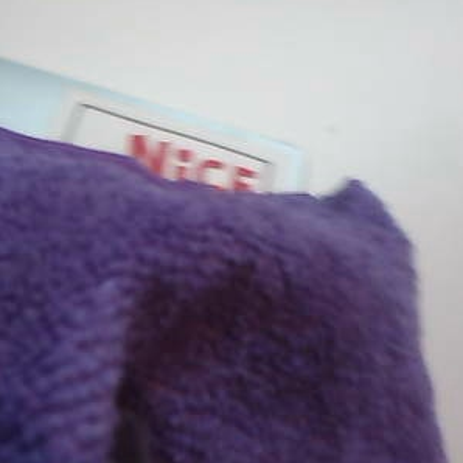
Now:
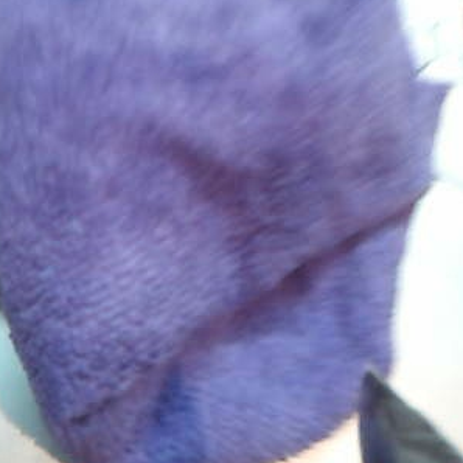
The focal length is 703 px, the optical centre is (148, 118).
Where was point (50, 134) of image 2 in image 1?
out of view
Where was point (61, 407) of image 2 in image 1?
out of view
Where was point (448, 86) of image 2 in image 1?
hidden
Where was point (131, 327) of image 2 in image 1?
out of view
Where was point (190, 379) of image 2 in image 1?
out of view
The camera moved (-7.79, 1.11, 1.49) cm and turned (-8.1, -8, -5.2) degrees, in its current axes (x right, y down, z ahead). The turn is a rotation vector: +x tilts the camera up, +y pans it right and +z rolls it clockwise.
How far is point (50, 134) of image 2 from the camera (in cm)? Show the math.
Same point in image 1: out of view, so can't triangulate
Estimated depth ≈ 15.0 cm
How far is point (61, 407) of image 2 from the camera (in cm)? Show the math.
Same point in image 1: out of view, so can't triangulate
Estimated depth ≈ 13.5 cm
